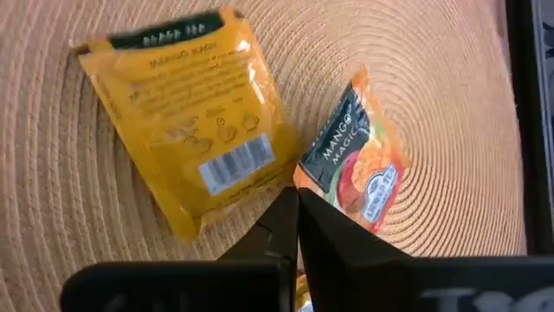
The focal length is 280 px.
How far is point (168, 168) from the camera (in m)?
0.094
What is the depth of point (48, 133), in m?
0.086
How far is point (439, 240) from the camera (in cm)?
19.1
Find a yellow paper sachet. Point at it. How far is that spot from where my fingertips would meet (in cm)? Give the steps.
Where the fingertips would meet: pixel (302, 203), depth: about 10.9 cm
Yellow paper sachet: pixel (179, 74), depth: about 9.7 cm
Forward = object depth - fingertip depth = 9.7 - 10.9 = -1.2 cm
Right of the fingertips: about -4.4 cm
Down from the fingertips: about -4.6 cm
Distance = sqrt(forward^2 + right^2 + down^2) = sqrt((-1.2)^2 + (-4.4)^2 + (-4.6)^2) = 6.5 cm
